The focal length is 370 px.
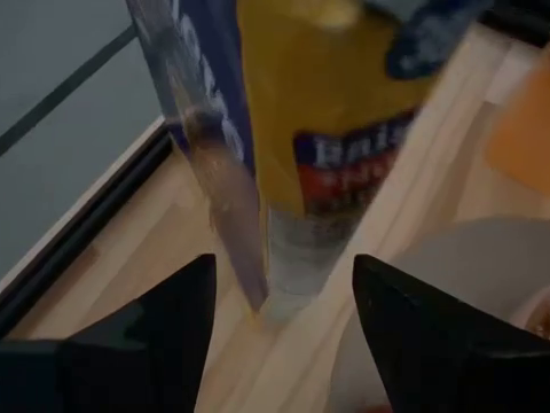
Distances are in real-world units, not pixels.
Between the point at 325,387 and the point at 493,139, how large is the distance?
305 millimetres

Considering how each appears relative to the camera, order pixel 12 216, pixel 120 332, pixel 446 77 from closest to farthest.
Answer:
pixel 120 332 < pixel 446 77 < pixel 12 216

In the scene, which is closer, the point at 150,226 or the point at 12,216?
the point at 150,226

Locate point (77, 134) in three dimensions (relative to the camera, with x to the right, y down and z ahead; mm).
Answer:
(-784, -284, 1430)

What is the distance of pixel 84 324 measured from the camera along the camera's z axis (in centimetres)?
30.3

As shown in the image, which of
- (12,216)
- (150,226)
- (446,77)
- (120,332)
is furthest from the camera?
(12,216)

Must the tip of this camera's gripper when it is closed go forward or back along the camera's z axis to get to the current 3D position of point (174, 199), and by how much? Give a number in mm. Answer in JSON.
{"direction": "forward", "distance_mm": 248}

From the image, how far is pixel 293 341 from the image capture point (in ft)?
1.006

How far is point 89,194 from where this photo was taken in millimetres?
336

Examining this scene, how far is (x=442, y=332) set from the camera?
67 mm

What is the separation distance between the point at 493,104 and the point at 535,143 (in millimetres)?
65

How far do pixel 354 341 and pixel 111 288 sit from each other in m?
0.213

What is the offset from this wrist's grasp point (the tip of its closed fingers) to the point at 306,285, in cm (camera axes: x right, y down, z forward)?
(0.6, 0.8, 2.4)

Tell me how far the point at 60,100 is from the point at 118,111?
0.263 meters

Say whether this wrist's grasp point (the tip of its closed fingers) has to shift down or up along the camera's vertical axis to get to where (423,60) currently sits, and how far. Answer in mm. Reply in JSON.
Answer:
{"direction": "up", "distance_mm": 35}

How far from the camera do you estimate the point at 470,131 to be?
1.354 feet

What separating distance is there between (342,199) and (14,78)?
196.1 cm

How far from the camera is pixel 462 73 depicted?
1.479 ft

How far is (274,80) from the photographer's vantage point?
0.042m

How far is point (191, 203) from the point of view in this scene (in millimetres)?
356

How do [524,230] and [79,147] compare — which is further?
[79,147]

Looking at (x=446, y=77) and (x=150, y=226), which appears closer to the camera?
(x=150, y=226)

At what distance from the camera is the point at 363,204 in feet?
0.237

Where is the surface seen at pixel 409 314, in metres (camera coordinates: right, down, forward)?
(0.028, 0.022, 0.077)

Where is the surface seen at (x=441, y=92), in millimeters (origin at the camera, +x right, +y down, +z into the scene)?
(192, -132, 437)

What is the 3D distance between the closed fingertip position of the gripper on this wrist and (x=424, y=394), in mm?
47
